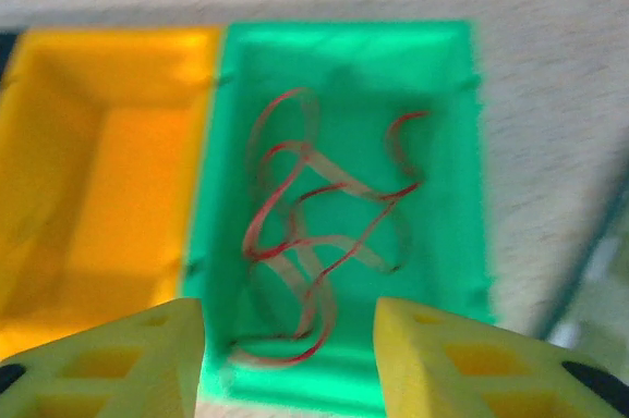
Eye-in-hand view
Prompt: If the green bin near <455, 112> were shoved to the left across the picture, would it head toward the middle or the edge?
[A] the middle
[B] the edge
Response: A

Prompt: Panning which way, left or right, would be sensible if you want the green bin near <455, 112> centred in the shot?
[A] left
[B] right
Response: B

